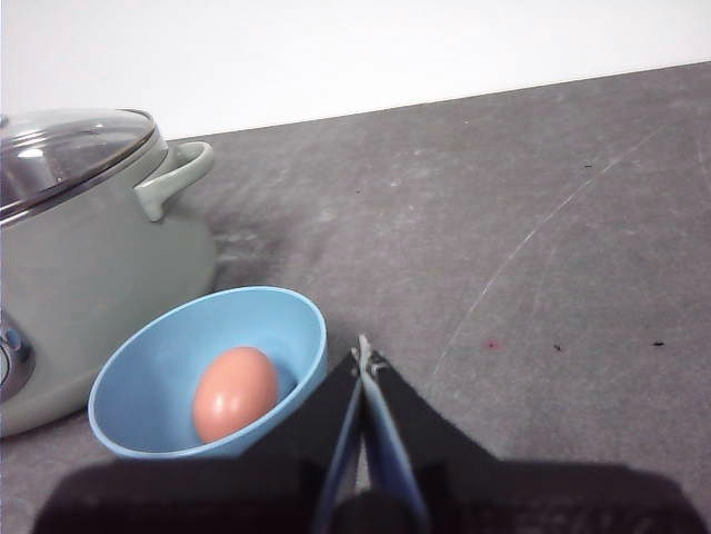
The range from the camera to the steamer seen at column 89, row 245 is twenty-eight centimetres.
The range from the camera to the brown egg seen at column 234, row 393 is twenty-six centimetres.
The range from the camera to the plate seen at column 144, row 384 is twenty-eight centimetres.
The range from the camera to the point at column 243, row 292 is thirty centimetres.
The range from the camera to the point at column 130, row 170 is thirty centimetres.
The range from the camera to the point at column 414, row 292 is thirty-six centimetres.
Of the two, the point at column 382, row 382 and the point at column 134, row 181, the farther is the point at column 134, row 181.
